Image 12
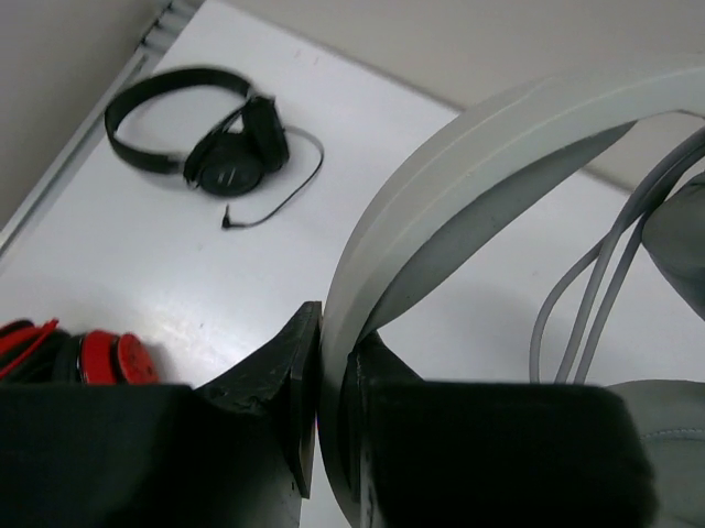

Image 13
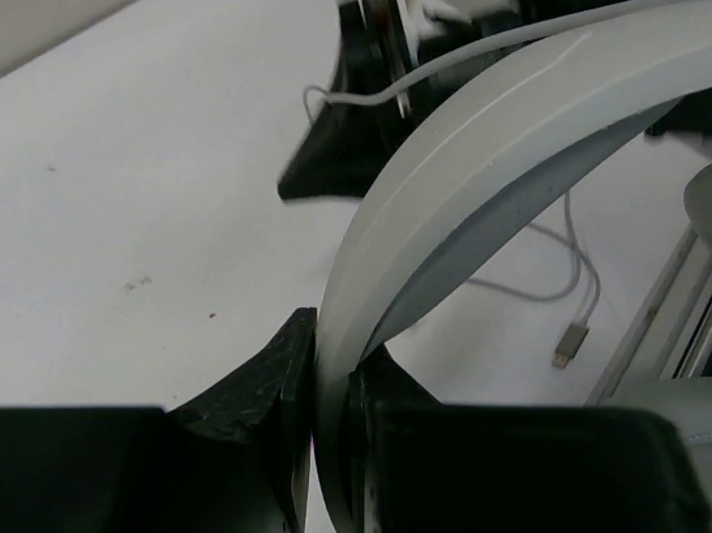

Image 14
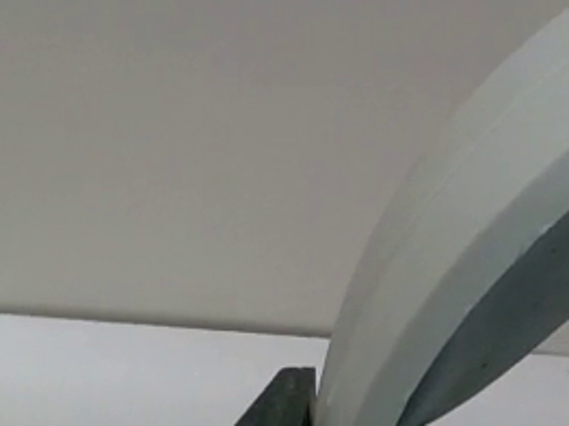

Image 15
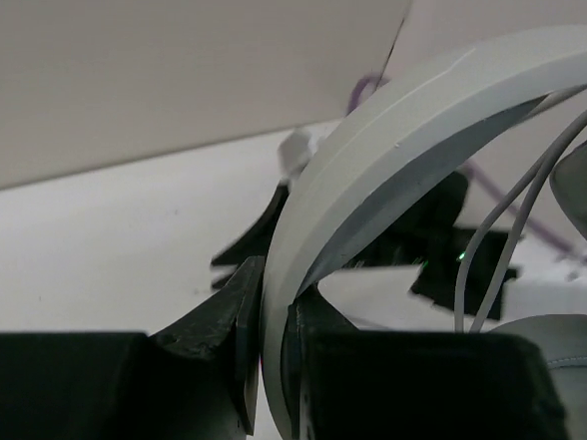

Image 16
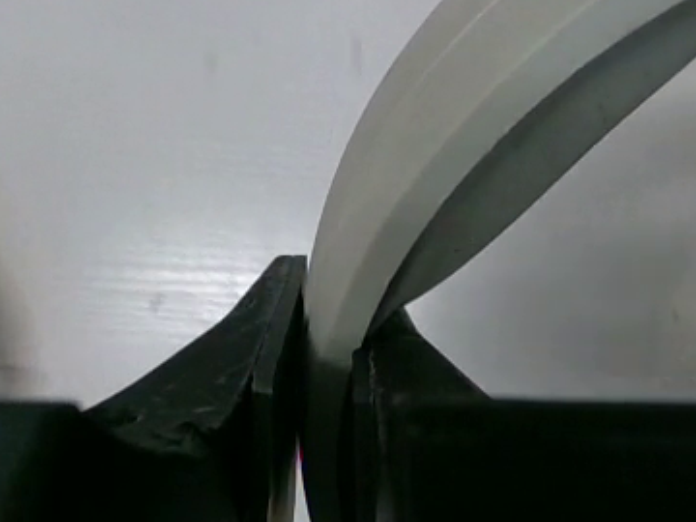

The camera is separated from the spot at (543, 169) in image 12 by 0.09m.
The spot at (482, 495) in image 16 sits 0.04m from the camera.
